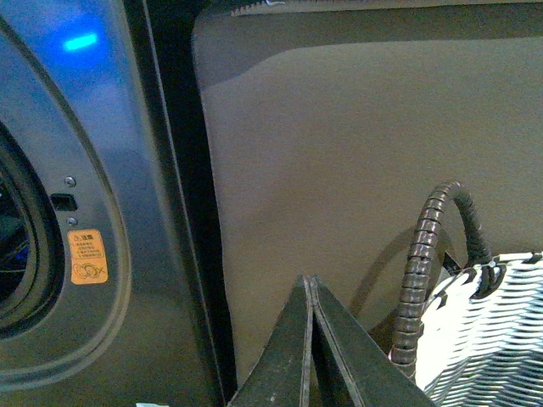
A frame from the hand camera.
1. depth of the ribbed dark handle at <424, 271>
Measure in cm. Answer in JSON.
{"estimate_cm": 15.4}
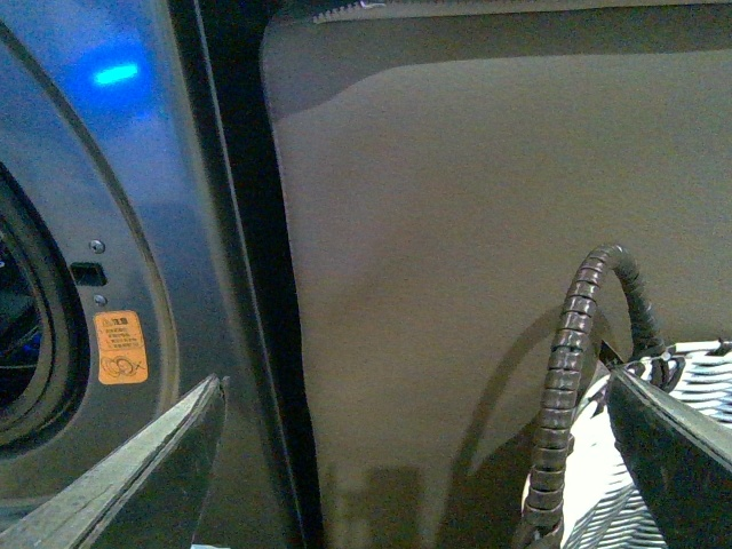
2. depth of the dull tan panel at <458, 229>
Measure in cm. Answer in JSON.
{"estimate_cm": 25.3}
